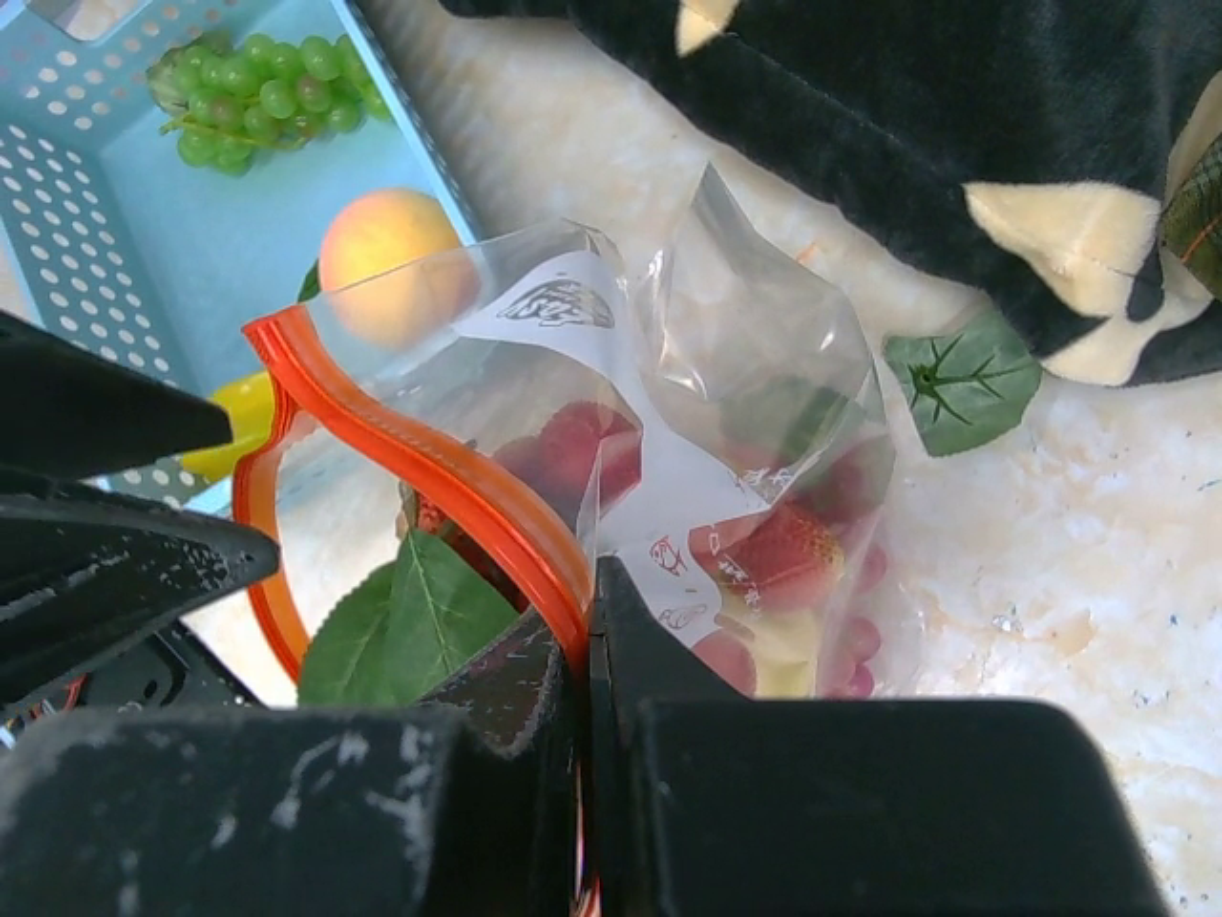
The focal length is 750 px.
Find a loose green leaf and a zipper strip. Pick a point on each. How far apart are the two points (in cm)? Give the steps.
Loose green leaf: at (965, 383), depth ≈ 32.2 cm
Zipper strip: at (459, 459), depth ≈ 11.5 cm
Gap in the image plane ≈ 18.0 cm
Depth gap = 32.2 - 11.5 = 20.7 cm
Straight-line distance = sqrt(gap in the image plane^2 + depth gap^2) = sqrt(18.0^2 + 20.7^2) = 27.4 cm
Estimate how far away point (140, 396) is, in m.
0.214
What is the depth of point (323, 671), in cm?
20.2
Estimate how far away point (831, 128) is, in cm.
28.2
